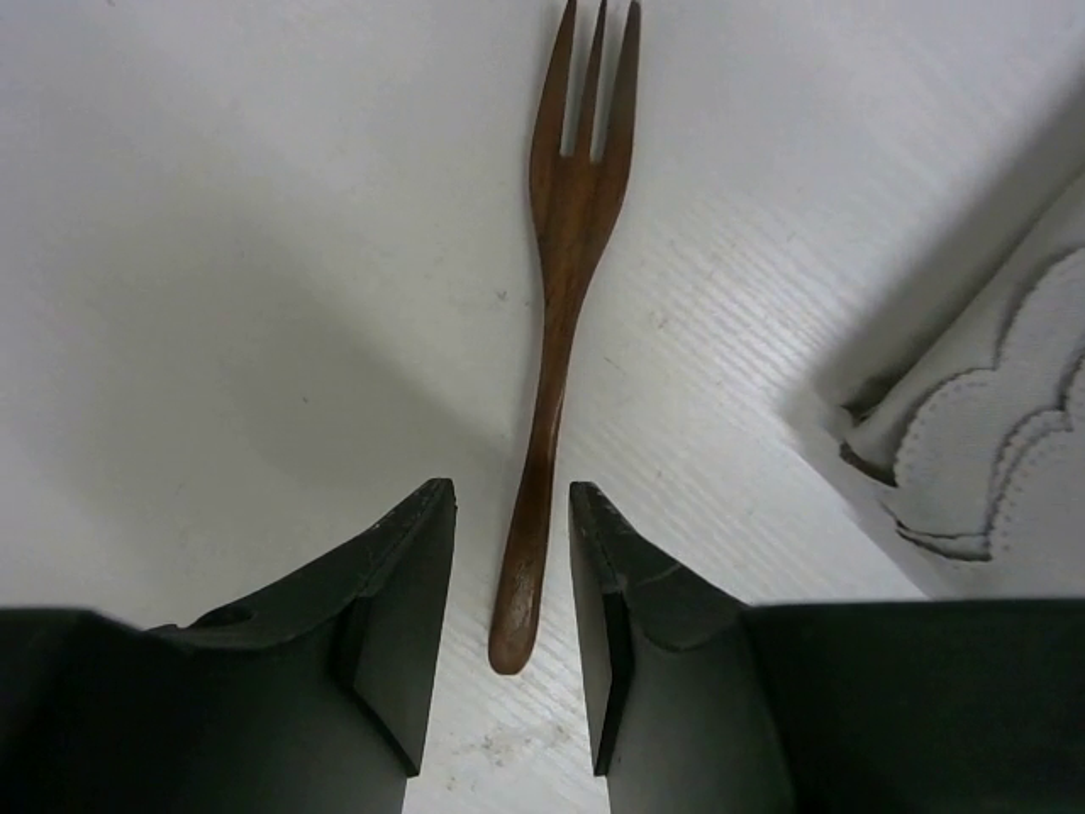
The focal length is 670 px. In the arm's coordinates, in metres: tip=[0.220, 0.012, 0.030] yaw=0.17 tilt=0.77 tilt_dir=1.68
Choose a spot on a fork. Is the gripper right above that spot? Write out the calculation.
Fork: at (568, 255)
Where the gripper would land: (520, 474)
Offset right in the image: about 0.012 m
Offset up in the image: about 0.053 m
Image right, in the arm's axes = (cos(yaw), sin(yaw)) = (cos(0.17), sin(0.17)) = (0.986, 0.169)
Image up, in the arm's axes = (-sin(yaw), cos(yaw)) = (-0.169, 0.986)
Move = offset right * image right + offset up * image up = 0.012 * (0.986, 0.169) + 0.053 * (-0.169, 0.986) = (0.003, 0.054) m
Target = tip + move = (0.220, 0.012) + (0.003, 0.054) = (0.223, 0.066) m
Distance to move = sqrt(0.003^2 + 0.054^2) = 0.054 m
Lined up (within 0.02 m)? 0.054 >= 0.02, so no
